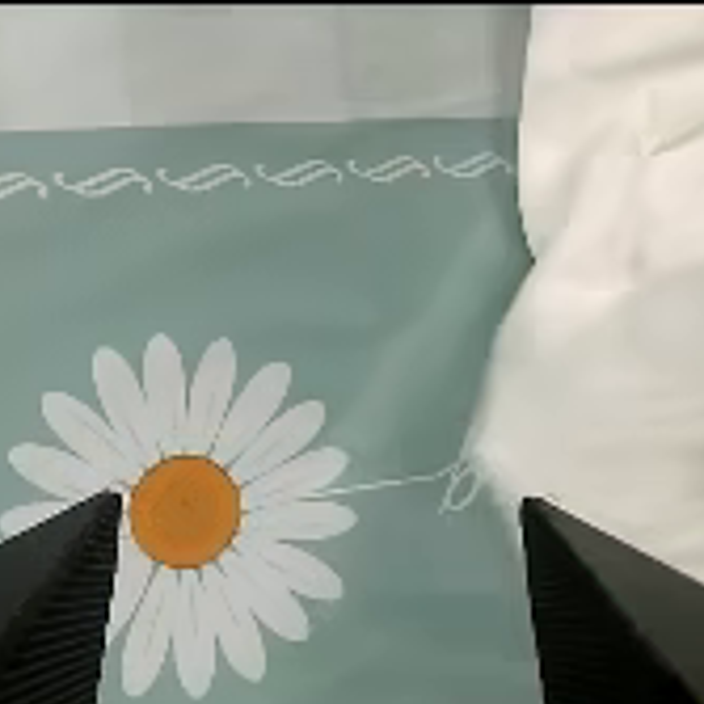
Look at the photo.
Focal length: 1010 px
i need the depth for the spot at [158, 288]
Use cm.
34.5
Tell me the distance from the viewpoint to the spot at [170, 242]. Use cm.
34.8
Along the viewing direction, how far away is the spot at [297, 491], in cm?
35.5
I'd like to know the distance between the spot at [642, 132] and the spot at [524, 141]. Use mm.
55
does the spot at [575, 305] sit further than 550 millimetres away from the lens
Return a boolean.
false
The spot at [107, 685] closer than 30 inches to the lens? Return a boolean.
true
